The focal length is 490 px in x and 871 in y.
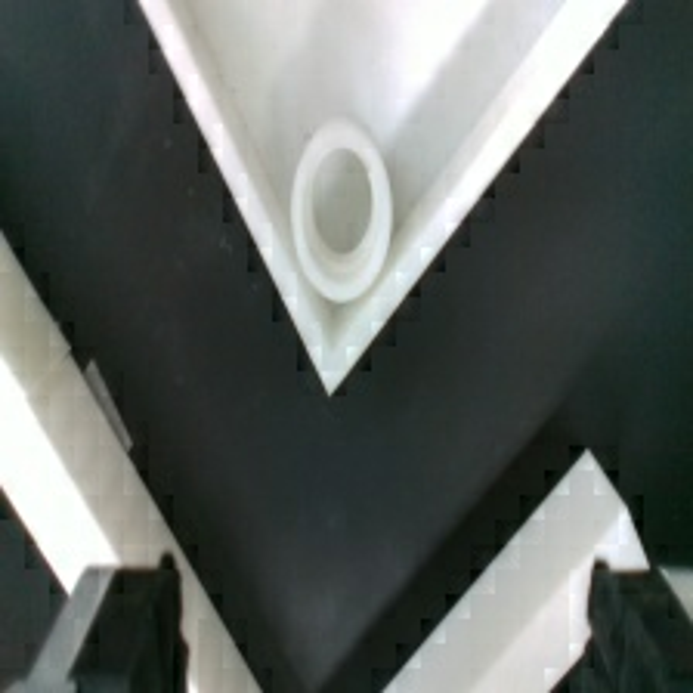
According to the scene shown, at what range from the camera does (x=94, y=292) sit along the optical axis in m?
0.19

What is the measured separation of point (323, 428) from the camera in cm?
20.4

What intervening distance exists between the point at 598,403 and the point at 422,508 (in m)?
0.08

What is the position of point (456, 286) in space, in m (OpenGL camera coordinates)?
(0.042, 0.012, -0.195)

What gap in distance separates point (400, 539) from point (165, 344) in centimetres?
10.9

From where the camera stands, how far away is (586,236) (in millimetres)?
194

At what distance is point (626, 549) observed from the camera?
0.20 metres

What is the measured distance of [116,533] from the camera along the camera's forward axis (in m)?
0.19

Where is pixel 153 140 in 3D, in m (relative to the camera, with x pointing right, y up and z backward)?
(-0.074, 0.042, -0.182)

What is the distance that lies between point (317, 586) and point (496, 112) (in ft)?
0.44

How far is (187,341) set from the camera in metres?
0.20

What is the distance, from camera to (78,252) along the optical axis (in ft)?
0.62

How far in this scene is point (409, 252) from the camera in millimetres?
167

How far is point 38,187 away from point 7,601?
0.345ft

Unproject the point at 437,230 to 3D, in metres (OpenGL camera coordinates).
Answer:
(0.030, 0.021, -0.167)

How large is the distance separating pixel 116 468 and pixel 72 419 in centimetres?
1.9

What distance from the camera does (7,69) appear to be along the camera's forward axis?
0.18 metres

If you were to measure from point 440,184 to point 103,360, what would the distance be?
13.8cm
